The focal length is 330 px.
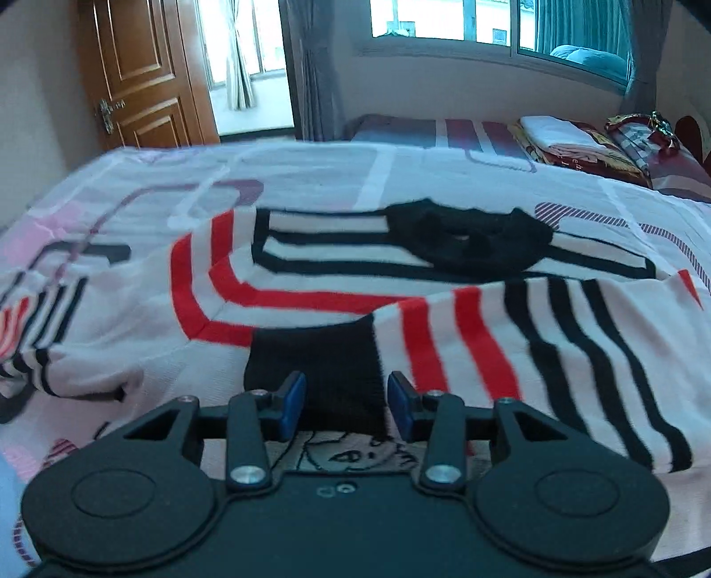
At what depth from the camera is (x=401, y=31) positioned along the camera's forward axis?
1450 mm

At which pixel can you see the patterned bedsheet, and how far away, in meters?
(445, 178), 0.376 meters

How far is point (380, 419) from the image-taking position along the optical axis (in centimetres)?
16.1

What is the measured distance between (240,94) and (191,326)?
12.121 ft

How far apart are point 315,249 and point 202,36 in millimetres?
3981

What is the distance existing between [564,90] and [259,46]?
9.849 ft

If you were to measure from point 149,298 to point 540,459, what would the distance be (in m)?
0.275

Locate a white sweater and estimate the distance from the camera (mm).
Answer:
(311, 285), 241 mm

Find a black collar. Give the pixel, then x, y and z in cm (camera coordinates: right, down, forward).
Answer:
[471, 240], at (10.7, -5.2, 26.7)

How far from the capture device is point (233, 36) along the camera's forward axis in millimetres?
2488

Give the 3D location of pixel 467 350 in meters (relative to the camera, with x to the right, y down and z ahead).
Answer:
(0.070, 0.028, 0.182)

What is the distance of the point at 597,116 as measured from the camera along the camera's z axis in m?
1.266

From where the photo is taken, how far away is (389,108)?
1624 mm

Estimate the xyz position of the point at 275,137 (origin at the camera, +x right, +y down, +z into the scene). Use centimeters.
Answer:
(-75.7, -174.9, 315.2)

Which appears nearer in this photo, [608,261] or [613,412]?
[613,412]

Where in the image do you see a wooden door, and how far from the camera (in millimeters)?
[142,71], 1292 millimeters

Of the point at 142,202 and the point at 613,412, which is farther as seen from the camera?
the point at 142,202

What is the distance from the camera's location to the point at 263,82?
9.470ft

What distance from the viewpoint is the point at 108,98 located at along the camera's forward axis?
3.780 ft

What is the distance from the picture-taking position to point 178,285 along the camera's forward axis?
9.66 inches
